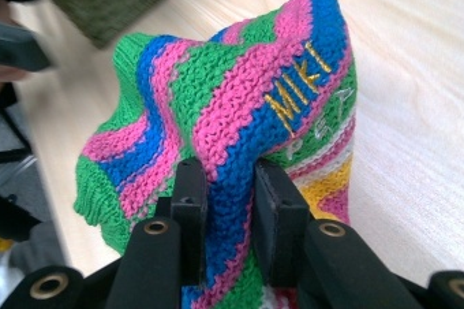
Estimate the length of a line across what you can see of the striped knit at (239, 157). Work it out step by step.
Actual size ≈ 12.1 cm
Edges: (79, 157), (350, 157)
Size in the image = 350 - 79 = 271 px
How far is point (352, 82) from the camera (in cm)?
9.6
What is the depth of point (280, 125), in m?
0.088
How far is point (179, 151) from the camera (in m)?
0.112
